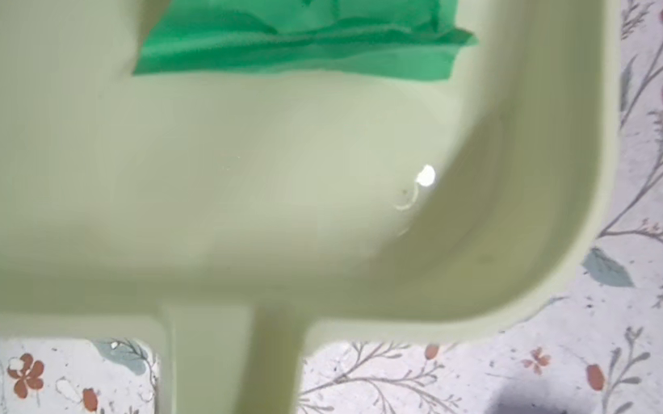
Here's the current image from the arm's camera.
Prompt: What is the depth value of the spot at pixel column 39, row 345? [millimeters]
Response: 213 millimeters

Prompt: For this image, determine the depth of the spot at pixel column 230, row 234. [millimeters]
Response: 96 millimeters

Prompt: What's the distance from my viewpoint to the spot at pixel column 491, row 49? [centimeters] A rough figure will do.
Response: 11 centimeters

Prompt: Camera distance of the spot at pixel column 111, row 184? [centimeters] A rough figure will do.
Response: 9 centimeters

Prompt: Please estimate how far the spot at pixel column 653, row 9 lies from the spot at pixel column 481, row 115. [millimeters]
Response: 201 millimeters

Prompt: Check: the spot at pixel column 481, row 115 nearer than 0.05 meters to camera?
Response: nope

